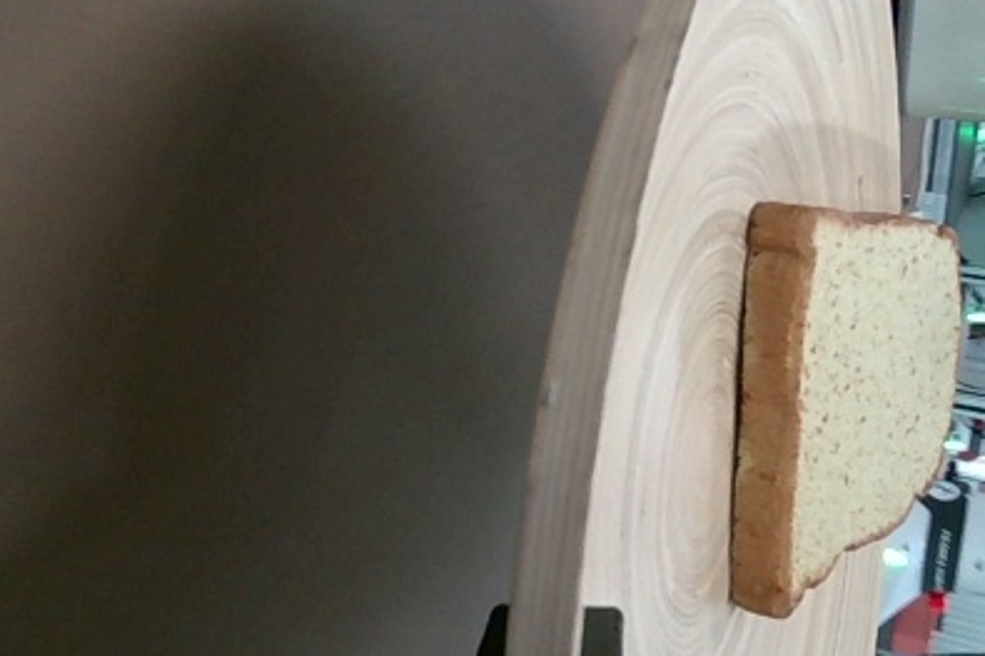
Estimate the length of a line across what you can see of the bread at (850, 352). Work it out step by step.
Real size ≈ 9.2 cm
Endpoints: (840, 555), (858, 216)
Size in the image = √((858 − 840)² + (555 − 216)²) = 339 px
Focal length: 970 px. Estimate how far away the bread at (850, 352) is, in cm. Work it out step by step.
Depth = focal length × real size ÷ size in the image = 970 × 9.2 ÷ 339 = 26.3 cm
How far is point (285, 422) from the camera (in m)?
0.23
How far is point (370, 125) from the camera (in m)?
0.24
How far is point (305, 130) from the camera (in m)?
0.22
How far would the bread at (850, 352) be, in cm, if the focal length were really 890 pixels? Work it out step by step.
Depth = focal length × real size ÷ size in the image = 890 × 9.2 ÷ 339 = 24.2 cm
